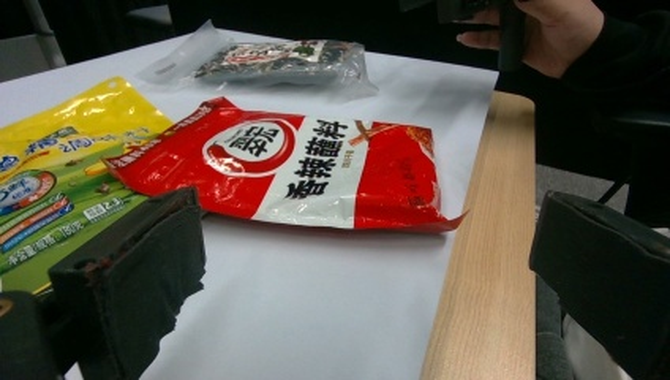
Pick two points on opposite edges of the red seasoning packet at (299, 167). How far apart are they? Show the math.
Real span ≈ 20.3 cm
Endpoints: (144, 144), (439, 188)
Span in pixels = √((439 - 144)² + (188 - 144)²) = 298 px
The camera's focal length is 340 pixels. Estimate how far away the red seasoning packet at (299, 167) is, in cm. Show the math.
Depth = focal length × real span / span in pixels = 340 × 20.3 / 298 = 23.2 cm
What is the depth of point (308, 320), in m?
0.160
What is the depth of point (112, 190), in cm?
19.7
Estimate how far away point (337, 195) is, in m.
0.205
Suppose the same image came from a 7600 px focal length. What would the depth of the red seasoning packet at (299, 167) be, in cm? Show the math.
Depth = focal length × real span / span in pixels = 7600 × 20.3 / 298 = 517.7 cm
